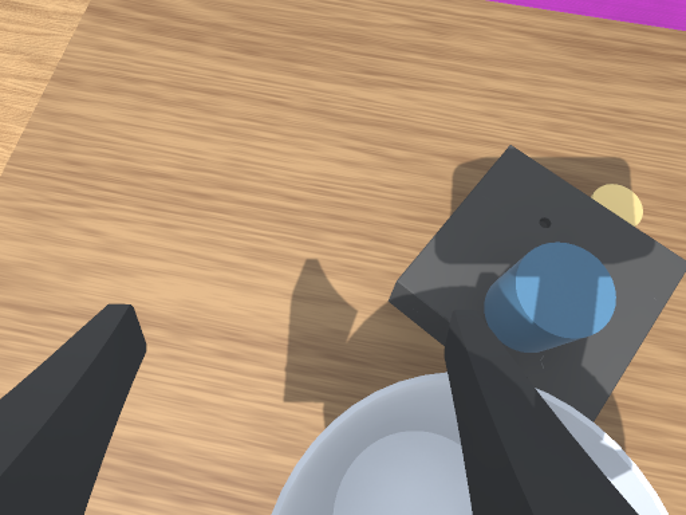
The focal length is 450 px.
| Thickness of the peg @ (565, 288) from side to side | 0.027m |
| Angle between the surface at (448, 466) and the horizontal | 0° |
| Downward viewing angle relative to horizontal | 71° |
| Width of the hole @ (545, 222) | 0.004m |
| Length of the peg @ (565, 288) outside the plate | 0.029m |
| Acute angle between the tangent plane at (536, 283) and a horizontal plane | 0° |
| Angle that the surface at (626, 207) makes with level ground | 0° |
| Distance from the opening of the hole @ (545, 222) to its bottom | 0.003m |
